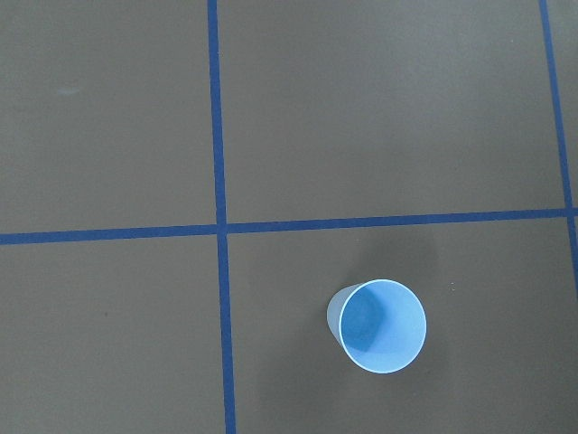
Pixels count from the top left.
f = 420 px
distance from camera to pixel (248,340)? (Unit: m) No need to be exact.
Answer:
0.42m
distance from camera to pixel (85,415)? (Unit: m) No need to be exact.
Answer:
0.39m
distance from camera to pixel (128,382)? (Unit: m) No need to be exact.
Answer:
0.39m
distance from camera to pixel (226,160)? (Unit: m) No need to be exact.
Answer:
0.43m
distance from camera to pixel (44,224)? (Unit: m) No need to be exact.
Answer:
0.40m
distance from camera to pixel (88,266)? (Unit: m) No need to be exact.
Answer:
0.40m
Does pixel (414,61) lie beyond 0.2m of the camera?
Answer:
yes
